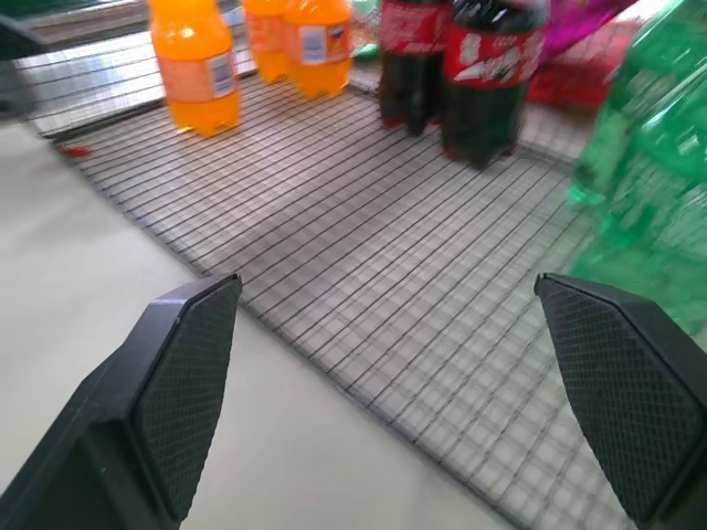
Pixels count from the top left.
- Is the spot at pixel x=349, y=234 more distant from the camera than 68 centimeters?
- nope
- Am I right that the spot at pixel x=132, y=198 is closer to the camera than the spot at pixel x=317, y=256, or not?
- nope
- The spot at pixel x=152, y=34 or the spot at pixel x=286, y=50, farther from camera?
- the spot at pixel x=286, y=50
